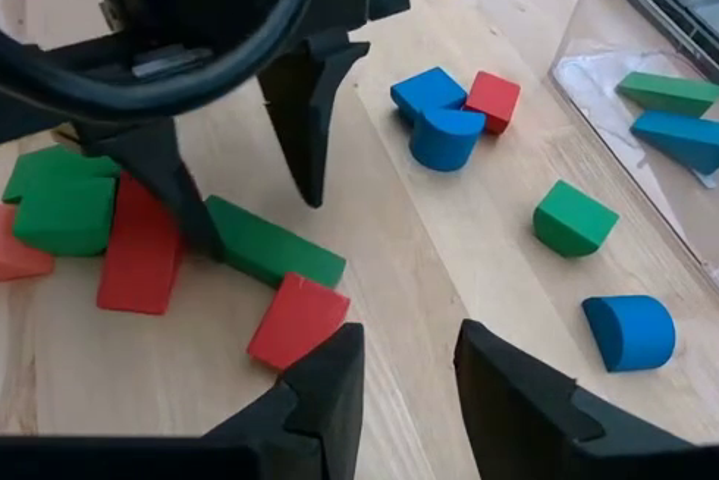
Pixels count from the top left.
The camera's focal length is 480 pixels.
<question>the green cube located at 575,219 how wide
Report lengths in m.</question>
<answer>Roughly 0.038 m</answer>
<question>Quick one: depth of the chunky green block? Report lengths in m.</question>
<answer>Roughly 0.208 m</answer>
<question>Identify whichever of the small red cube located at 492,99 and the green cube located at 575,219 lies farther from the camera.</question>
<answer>The small red cube</answer>
